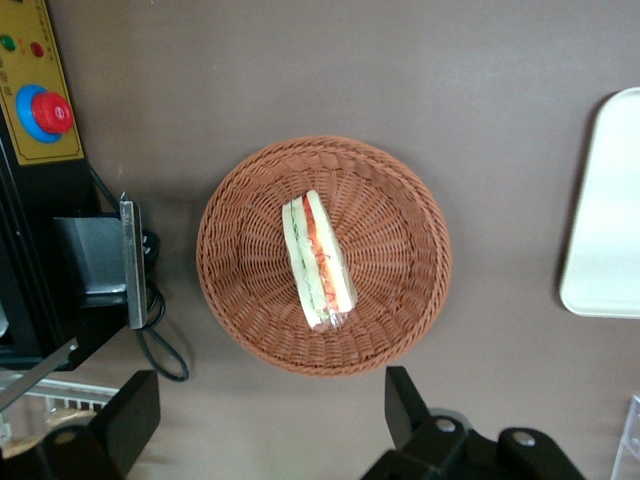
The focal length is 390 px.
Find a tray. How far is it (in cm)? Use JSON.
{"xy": [605, 210], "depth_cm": 45.1}
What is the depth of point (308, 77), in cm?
43.8
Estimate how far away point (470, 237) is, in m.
0.48
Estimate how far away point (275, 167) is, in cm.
43.6
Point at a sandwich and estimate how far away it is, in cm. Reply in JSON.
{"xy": [317, 261], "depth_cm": 40.6}
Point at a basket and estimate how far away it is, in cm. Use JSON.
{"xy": [230, 290], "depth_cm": 48.9}
